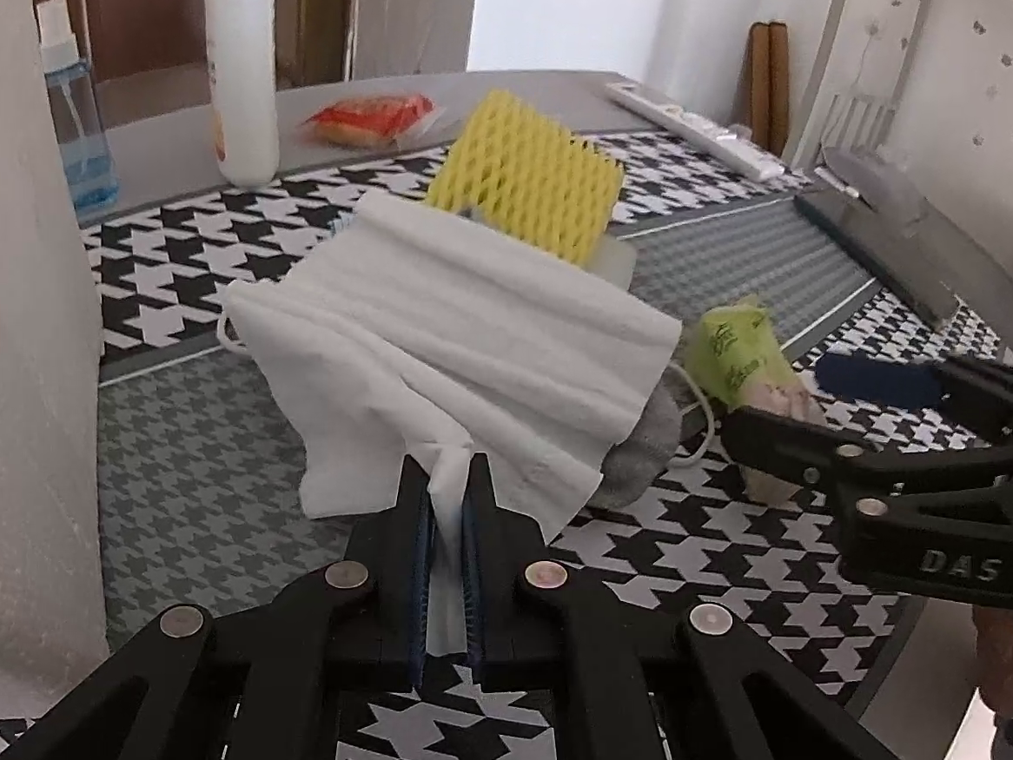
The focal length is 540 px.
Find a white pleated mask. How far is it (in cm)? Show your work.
Pixel: (440, 336)
Edges: (301, 506), (574, 265)
Size in pixels = √((574 - 301)² + (506 - 265)²) = 364 px
Real size ≈ 10.5 cm
Depth = focal length × real size / size in pixels = 540 × 10.5 / 364 = 15.6 cm
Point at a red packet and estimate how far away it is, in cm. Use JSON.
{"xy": [370, 119], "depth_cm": 32.2}
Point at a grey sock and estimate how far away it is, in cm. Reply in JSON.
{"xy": [648, 440], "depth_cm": 14.6}
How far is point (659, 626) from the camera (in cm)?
6.8
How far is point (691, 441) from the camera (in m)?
0.182
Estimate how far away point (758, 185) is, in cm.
38.2
